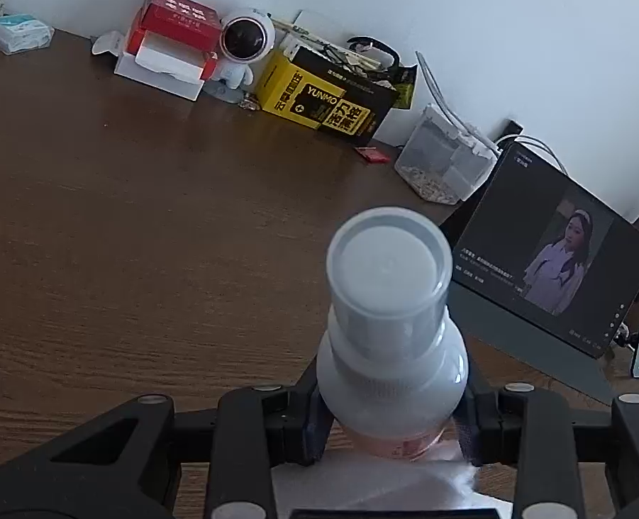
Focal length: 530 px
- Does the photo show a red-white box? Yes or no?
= Yes.
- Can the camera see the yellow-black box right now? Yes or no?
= Yes.
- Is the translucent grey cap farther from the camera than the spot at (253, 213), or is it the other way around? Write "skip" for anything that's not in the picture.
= spot at (253, 213)
